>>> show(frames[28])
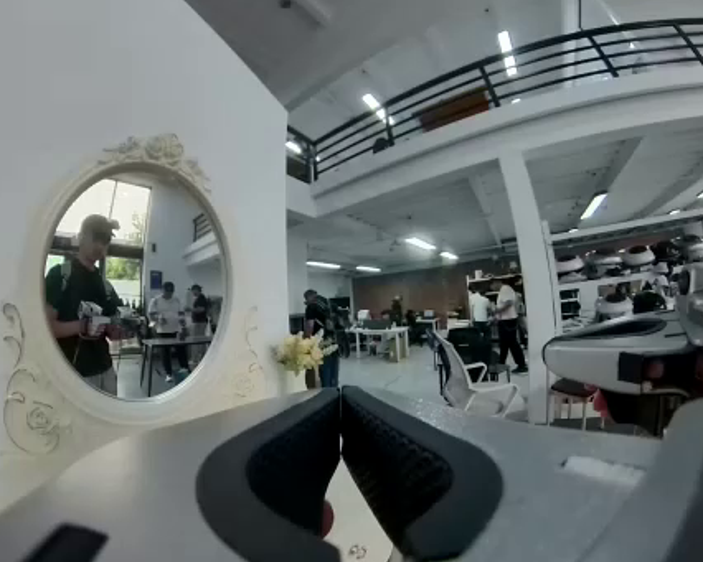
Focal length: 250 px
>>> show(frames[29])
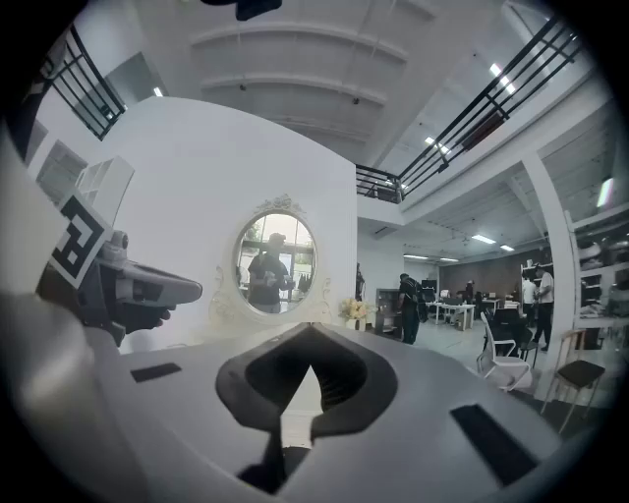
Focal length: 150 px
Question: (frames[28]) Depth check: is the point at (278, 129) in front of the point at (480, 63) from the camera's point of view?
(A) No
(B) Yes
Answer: B

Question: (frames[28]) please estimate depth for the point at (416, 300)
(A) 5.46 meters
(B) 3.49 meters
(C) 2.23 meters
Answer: A

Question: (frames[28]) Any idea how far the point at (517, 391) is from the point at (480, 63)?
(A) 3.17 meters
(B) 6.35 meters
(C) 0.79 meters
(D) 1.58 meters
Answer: A

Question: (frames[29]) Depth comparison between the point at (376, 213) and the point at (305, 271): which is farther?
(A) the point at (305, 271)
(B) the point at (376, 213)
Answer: B

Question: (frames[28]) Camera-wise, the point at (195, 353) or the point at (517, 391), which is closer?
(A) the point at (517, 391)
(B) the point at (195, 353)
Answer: B

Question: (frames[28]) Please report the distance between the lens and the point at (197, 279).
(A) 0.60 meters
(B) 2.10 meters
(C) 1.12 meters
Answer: A

